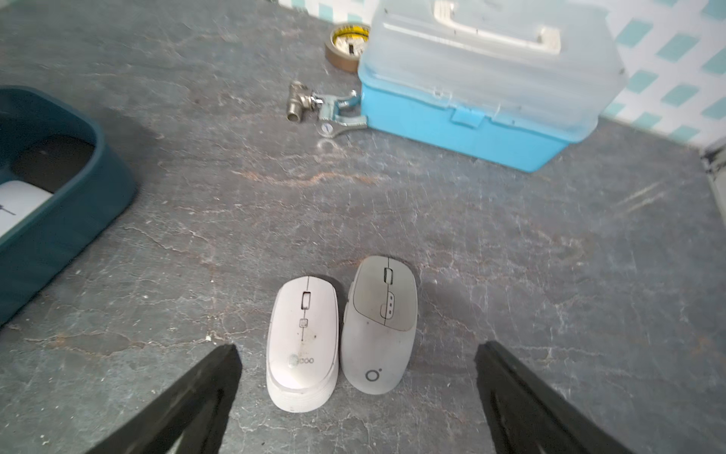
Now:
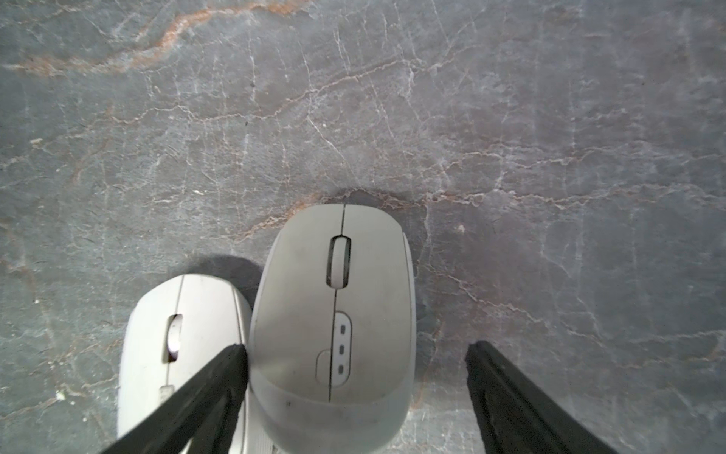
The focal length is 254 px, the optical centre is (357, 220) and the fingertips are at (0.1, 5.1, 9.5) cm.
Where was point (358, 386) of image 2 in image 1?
[396, 321]
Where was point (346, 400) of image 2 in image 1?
[391, 326]
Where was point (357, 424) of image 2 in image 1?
[393, 340]
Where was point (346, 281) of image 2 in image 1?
[392, 282]
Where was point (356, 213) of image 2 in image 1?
[393, 261]
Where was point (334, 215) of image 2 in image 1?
[384, 260]
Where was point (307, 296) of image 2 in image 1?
[376, 283]
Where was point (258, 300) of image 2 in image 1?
[354, 285]
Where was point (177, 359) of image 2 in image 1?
[308, 308]
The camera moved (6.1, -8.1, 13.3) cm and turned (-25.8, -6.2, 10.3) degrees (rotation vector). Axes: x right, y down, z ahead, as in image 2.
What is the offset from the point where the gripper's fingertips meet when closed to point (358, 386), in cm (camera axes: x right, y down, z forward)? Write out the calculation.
Match in image 1: (396, 321)
Lens distortion: small
With the camera's turn undone = (396, 321) rotated by (25.8, 6.2, -10.3) degrees = (428, 193)
Parallax in y = 193 - 386 = -193 px
Pixels from centre = 193 - 220 = -27 px
Depth = (focal length * move down - pixels from centre * move ahead) / parallax = (254 * (-8.1) - (-27) * 13.3) / (-193) = (-2057.4 - (-359.1)) / (-193) = -1698.3 / (-193) = 8.8 cm
Right of the camera: about 0.0 cm
Down from the camera: about 5.4 cm
Offset = (right, down, depth) - fingertips = (0.0, 5.4, 8.8) - (0.1, 5.1, 9.5) = (-0.1, 0.3, -0.7) cm
Between the fingers? yes
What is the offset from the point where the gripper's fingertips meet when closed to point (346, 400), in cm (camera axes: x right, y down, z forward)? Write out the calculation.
Match in image 1: (391, 326)
Lens distortion: small
With the camera's turn undone = (391, 326) rotated by (25.8, 6.2, -10.3) degrees = (424, 198)
Parallax in y = 198 - 400 = -202 px
Pixels from centre = 198 - 220 = -22 px
Depth = (focal length * move down - pixels from centre * move ahead) / parallax = (254 * (-8.1) - (-22) * 13.3) / (-202) = (-2057.4 - (-292.6)) / (-202) = -1764.8 / (-202) = 8.7 cm
Right of the camera: about -0.4 cm
Down from the camera: about 5.8 cm
Offset = (right, down, depth) - fingertips = (-0.4, 5.8, 8.7) - (0.1, 5.1, 9.5) = (-0.5, 0.7, -0.8) cm
Between the fingers? yes
